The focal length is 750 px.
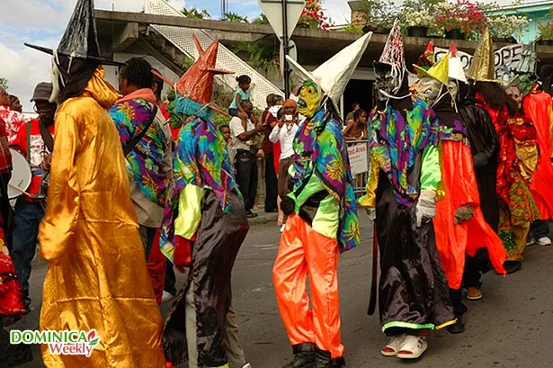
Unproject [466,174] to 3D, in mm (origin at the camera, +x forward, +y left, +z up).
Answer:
(5953, -1509, 79)

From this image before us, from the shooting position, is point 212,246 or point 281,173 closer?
point 212,246

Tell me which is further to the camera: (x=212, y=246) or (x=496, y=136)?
(x=496, y=136)

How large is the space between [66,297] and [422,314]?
240 centimetres

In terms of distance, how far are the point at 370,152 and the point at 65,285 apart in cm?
234

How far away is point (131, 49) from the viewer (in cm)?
1540

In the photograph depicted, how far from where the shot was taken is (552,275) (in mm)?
7434

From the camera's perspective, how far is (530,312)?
20.7 ft

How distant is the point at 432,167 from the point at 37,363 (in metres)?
3.17

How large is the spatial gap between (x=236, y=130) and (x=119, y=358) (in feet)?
25.0

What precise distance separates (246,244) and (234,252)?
518cm

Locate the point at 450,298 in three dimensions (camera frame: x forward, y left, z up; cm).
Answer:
(553, -128, -84)

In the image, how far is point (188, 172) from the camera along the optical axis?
4.73m

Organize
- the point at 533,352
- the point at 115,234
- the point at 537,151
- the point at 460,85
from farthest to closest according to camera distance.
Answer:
the point at 537,151
the point at 460,85
the point at 533,352
the point at 115,234

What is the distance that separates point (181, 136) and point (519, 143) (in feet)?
15.4

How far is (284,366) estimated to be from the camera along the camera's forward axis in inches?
201

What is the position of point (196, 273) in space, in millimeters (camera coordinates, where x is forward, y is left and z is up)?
(4672, 499, -556)

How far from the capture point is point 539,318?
612cm

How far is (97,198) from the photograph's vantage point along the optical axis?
4.36m

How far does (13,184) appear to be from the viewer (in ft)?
19.6

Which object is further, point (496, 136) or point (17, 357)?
point (496, 136)

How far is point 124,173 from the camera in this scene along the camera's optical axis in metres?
4.59

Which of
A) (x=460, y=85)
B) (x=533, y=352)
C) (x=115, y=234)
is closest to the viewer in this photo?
(x=115, y=234)
